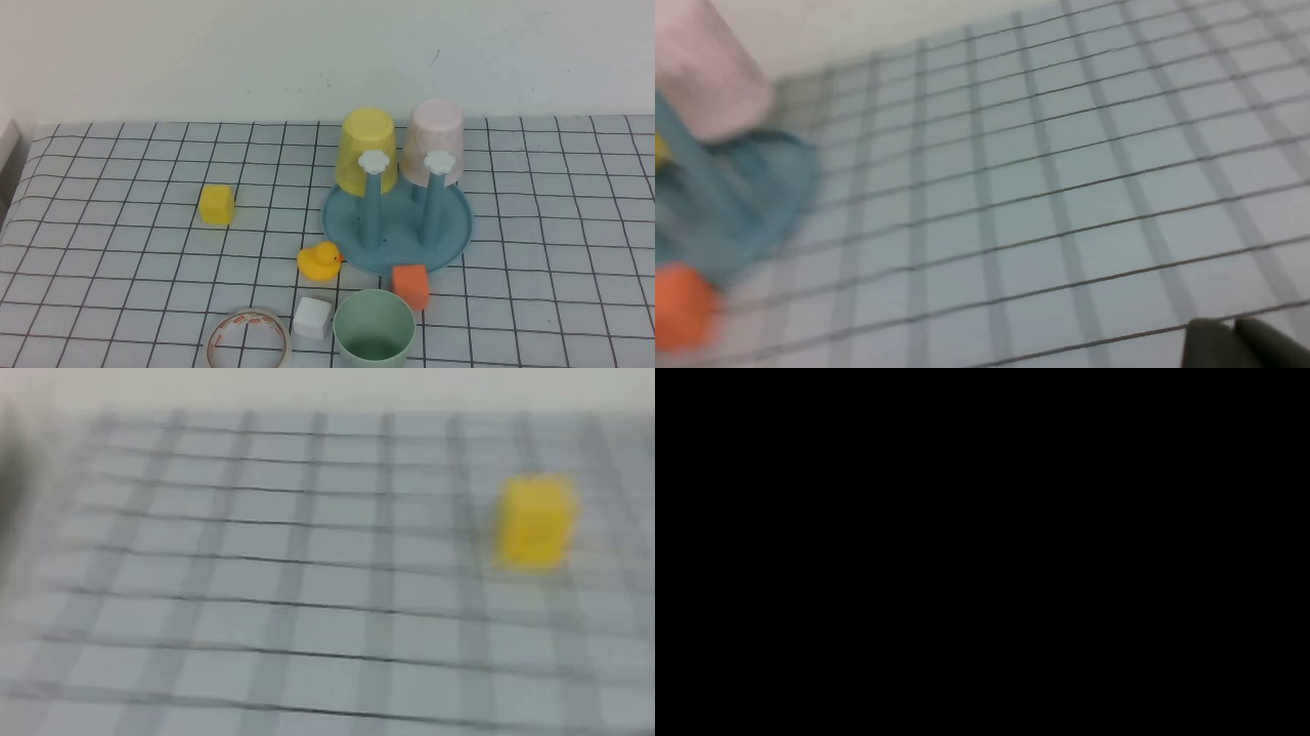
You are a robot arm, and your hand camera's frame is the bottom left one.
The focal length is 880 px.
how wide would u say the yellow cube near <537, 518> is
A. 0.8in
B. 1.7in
B.
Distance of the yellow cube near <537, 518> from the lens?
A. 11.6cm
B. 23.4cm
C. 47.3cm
C.
